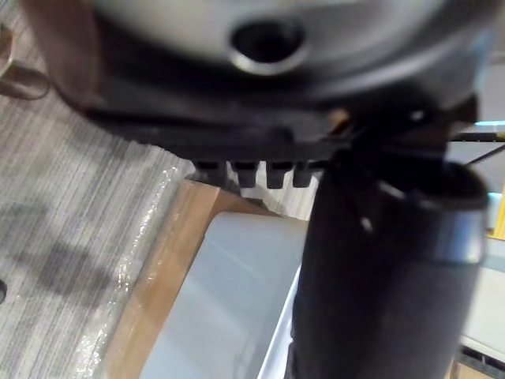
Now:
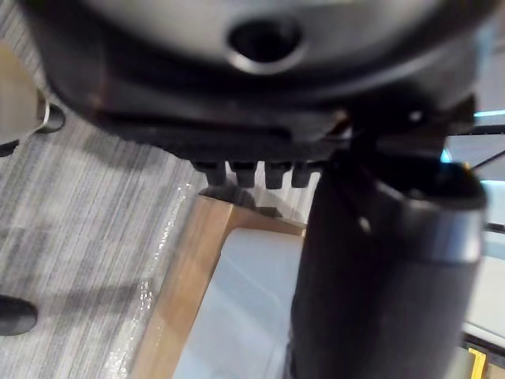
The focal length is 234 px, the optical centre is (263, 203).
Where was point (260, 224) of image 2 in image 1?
[246, 210]
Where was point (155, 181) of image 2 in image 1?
[139, 161]
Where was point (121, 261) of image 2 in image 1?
[99, 241]
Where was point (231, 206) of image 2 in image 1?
[218, 189]
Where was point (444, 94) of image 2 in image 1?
on the gripper
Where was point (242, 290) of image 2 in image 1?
[225, 270]
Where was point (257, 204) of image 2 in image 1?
[243, 195]
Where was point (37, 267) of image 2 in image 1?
[9, 240]
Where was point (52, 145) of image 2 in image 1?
[34, 112]
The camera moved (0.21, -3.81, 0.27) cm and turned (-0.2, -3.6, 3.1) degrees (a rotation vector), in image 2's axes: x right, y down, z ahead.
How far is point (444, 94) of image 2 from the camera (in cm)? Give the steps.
In image 1: it moves with the camera, so can't triangulate
Depth by eye: about 4.6 cm
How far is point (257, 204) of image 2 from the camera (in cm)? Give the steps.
In image 1: (243, 195)
Lens distortion: small
Corrected for the turn = (243, 195) rotated by (0.2, 3.6, -3.1) degrees = (257, 195)
Disparity in y = 195 - 204 = -9 px, too small to triangulate
Depth by eye: about 91.9 cm
